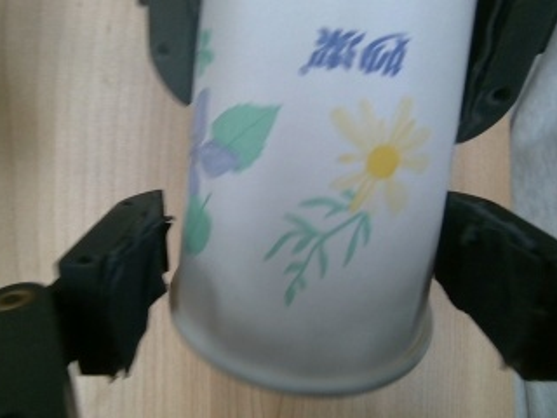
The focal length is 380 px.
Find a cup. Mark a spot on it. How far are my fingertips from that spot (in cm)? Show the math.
Where the fingertips would meet: at (295, 234), depth ≈ 11.4 cm
Cup: at (328, 84), depth ≈ 5.6 cm
Ahead = object depth − fingertip depth = 5.6 − 11.4 = -5.8 cm
Right of the fingertips ≈ 0.0 cm
Down from the fingertips ≈ -2.6 cm
Distance = √(ahead² + right² + down²) = √((-5.8)² + 0.0² + (-2.6)²) = 6.4 cm
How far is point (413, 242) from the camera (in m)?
0.07
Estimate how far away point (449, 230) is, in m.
0.09
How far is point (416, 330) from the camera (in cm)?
8.6
